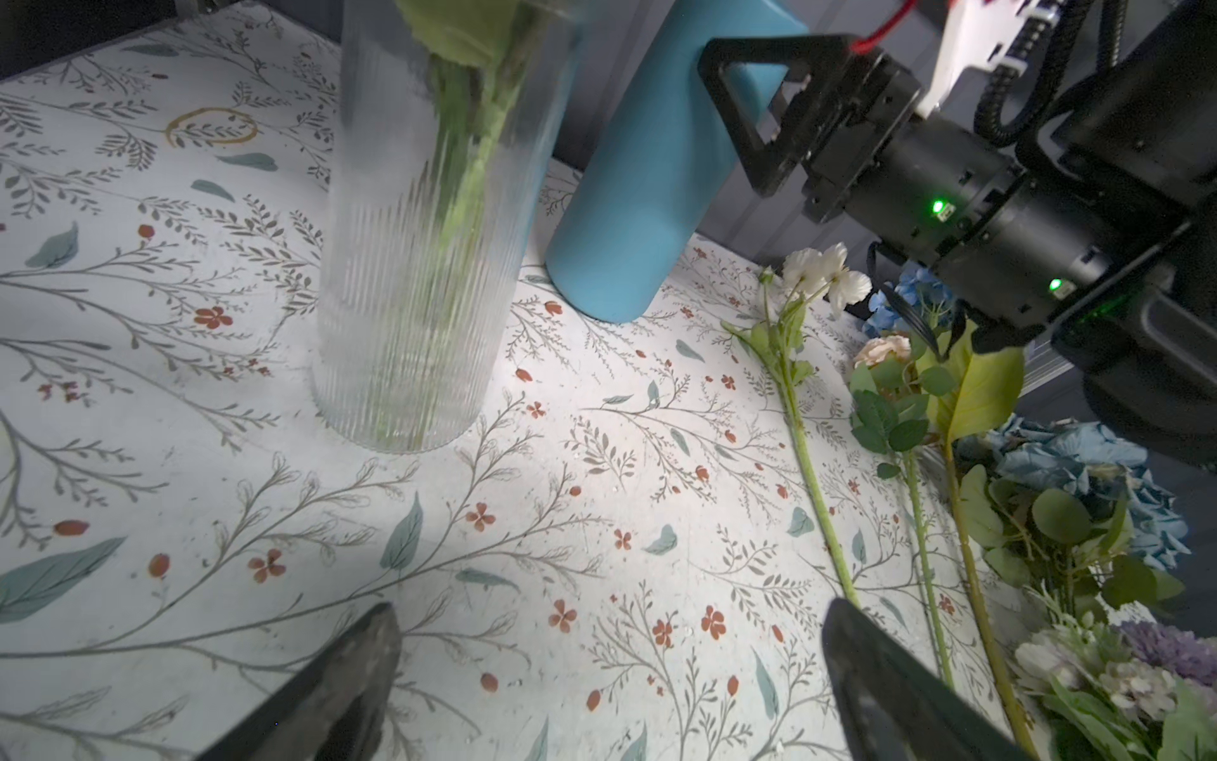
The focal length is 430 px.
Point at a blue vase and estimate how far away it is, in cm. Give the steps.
Pixel: (665, 156)
Edges: (612, 119), (725, 181)
Apparent size = √((725 − 612)² + (181 − 119)²) = 129 px
Actual size ≈ 8.3 cm
Depth = focal length × actual size ÷ apparent size = 430 × 8.3 ÷ 129 = 27.7 cm
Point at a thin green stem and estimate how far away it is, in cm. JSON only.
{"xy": [910, 461], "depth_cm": 43.3}
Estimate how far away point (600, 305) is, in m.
0.340
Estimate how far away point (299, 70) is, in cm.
36.8
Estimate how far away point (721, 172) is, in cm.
27.7
